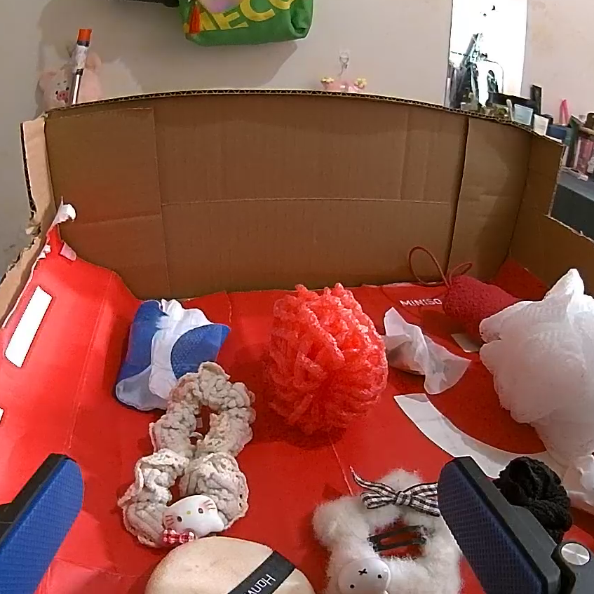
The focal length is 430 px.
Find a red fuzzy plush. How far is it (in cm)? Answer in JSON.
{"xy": [325, 367], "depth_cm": 16.4}
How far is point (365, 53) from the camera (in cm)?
101.2
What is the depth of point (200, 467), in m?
0.152
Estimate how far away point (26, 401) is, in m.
0.166
